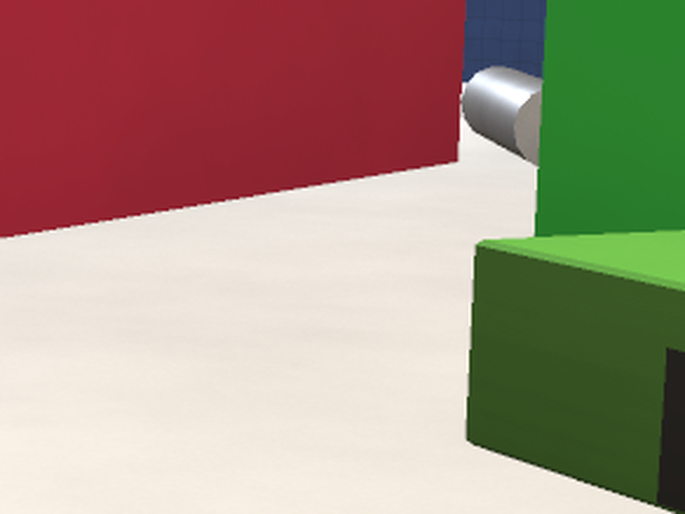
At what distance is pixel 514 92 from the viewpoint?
29.97 inches

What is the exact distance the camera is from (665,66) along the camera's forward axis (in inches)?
20.44

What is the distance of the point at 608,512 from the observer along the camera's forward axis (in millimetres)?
292

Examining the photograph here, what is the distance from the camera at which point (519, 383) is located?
317 mm

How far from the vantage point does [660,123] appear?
1.709ft

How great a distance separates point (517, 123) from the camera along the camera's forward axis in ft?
2.420
